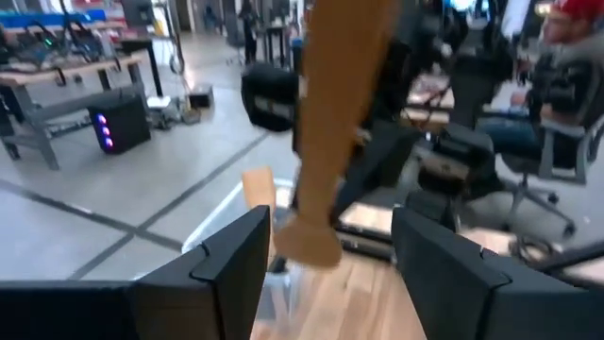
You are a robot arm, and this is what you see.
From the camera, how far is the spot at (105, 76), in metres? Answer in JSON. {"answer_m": 3.535}
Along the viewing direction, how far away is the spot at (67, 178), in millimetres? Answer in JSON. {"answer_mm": 2785}
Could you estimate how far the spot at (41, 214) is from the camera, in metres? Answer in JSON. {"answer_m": 2.301}
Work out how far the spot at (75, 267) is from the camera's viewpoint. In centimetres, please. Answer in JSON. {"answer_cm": 182.8}
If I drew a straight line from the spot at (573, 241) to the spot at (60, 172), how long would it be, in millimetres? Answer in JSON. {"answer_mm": 4159}
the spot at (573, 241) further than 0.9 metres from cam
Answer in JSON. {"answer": true}
